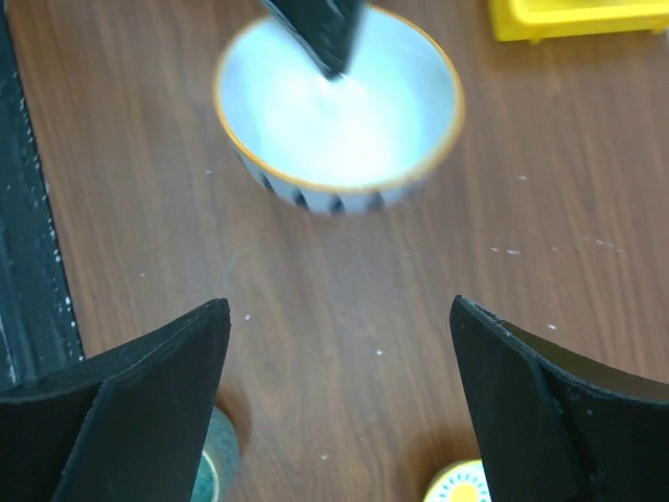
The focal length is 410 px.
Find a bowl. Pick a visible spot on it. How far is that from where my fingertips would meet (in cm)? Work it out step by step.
Where the fingertips would meet: pixel (338, 307), depth ≈ 14.9 cm
Bowl: pixel (345, 145), depth ≈ 22.2 cm
Forward = object depth - fingertip depth = 22.2 - 14.9 = 7.3 cm
Right of the fingertips ≈ 0.3 cm
Down from the fingertips ≈ -7.8 cm
Straight-line distance = sqrt(forward^2 + right^2 + down^2) = sqrt(7.3^2 + 0.3^2 + (-7.8)^2) = 10.7 cm
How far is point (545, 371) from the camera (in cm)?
8.1
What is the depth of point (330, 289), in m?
0.426
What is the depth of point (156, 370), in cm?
9.1
